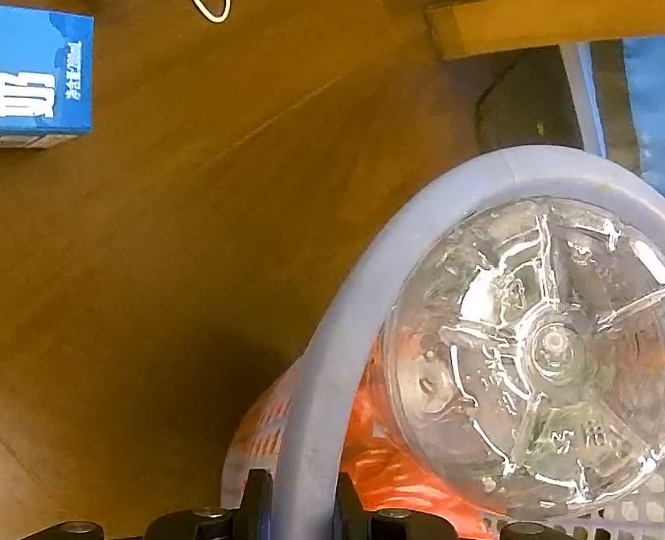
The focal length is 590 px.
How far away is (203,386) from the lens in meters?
0.307

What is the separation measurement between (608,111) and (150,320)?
32.70 inches

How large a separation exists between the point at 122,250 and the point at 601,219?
0.679 ft

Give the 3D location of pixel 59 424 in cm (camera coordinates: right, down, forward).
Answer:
(-12.1, 6.7, 23.9)

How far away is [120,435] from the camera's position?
0.264 meters

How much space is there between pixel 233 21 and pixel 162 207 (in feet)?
0.421

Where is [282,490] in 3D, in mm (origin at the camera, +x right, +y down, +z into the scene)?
(-10, 44, 113)

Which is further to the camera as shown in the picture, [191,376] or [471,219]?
[191,376]

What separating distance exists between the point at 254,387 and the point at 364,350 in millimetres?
220

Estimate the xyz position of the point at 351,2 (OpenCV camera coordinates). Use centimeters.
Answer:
(1.7, -20.8, 43.1)

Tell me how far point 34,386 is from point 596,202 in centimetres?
23.0

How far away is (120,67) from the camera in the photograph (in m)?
0.271

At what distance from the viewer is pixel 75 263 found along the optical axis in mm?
251

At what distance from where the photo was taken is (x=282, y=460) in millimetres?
117

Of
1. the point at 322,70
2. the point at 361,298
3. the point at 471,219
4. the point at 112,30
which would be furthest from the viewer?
the point at 322,70

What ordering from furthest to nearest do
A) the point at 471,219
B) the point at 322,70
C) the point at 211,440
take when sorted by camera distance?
the point at 322,70, the point at 211,440, the point at 471,219

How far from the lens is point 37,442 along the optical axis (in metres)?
0.229

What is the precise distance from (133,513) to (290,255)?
0.178 meters

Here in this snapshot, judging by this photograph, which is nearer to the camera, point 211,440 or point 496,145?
point 211,440

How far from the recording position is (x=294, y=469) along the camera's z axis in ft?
0.374

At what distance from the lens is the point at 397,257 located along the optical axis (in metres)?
0.137

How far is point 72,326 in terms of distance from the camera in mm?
248
